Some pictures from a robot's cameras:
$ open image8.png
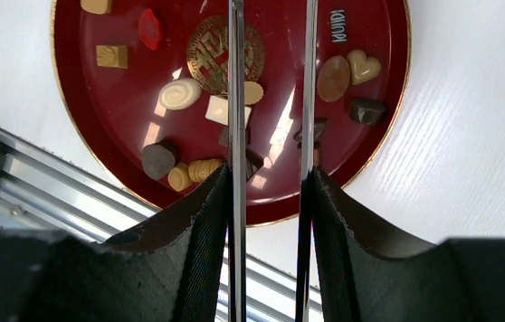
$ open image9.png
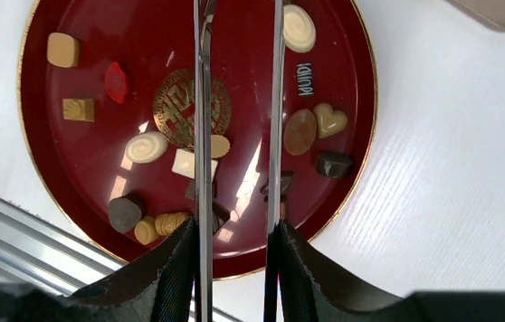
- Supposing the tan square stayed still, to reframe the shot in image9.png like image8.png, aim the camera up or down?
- down
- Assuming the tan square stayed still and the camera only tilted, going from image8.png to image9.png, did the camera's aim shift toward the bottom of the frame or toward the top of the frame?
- toward the top of the frame
